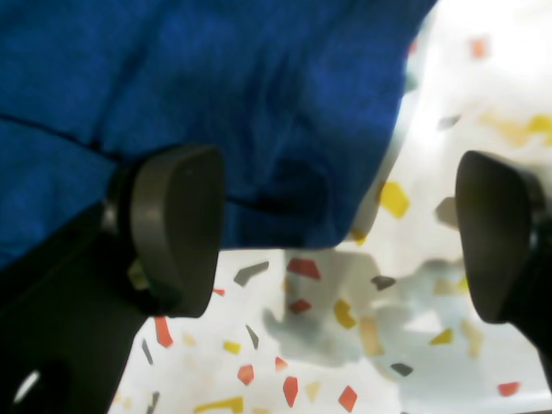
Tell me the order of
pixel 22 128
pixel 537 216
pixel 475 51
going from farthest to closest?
1. pixel 22 128
2. pixel 475 51
3. pixel 537 216

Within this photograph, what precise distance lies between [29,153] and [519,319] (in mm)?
200

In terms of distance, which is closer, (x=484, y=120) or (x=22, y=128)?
(x=484, y=120)

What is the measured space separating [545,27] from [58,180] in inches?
7.71

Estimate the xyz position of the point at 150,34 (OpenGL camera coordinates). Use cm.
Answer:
(-4.6, 6.5, -15.9)

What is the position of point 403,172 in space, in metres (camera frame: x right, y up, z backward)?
(0.046, 0.012, -0.138)

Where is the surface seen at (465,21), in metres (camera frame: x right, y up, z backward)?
(0.060, 0.059, -0.118)

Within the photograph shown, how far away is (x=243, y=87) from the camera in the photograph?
147mm

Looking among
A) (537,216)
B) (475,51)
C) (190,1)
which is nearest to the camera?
(537,216)

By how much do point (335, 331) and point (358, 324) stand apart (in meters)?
0.011

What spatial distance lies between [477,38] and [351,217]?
72mm

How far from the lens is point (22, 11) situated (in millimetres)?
180

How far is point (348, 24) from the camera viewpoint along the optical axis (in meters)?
0.125

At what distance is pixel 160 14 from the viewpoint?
6.12 inches

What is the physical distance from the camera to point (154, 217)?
0.075 m

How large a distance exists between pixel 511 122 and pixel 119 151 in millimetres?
151

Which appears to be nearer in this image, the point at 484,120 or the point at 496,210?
the point at 496,210

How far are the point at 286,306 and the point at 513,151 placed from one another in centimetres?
10.9

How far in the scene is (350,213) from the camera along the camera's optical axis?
0.141 m

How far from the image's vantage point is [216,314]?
0.189 m

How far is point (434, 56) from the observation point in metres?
0.124

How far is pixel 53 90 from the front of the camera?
18.4 cm

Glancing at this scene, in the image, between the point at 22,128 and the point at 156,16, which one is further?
the point at 22,128
